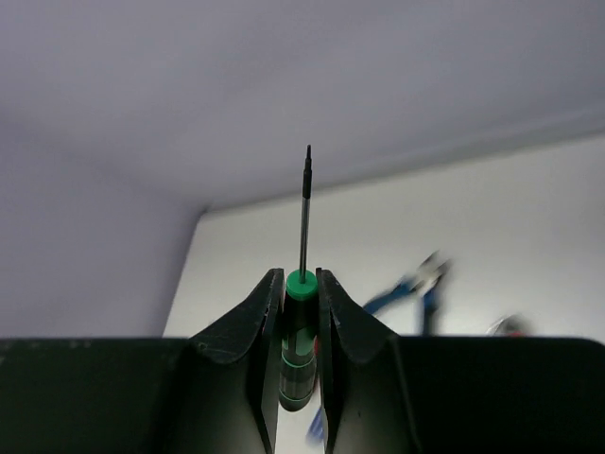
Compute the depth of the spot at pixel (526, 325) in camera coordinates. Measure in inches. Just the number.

13.9

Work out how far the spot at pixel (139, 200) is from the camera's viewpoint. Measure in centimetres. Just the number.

83.2

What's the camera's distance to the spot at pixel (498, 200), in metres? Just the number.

0.420

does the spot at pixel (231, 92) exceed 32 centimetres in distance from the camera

Yes.

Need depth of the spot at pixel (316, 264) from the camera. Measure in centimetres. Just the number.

57.4

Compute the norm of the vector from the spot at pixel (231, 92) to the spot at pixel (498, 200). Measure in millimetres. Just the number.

361

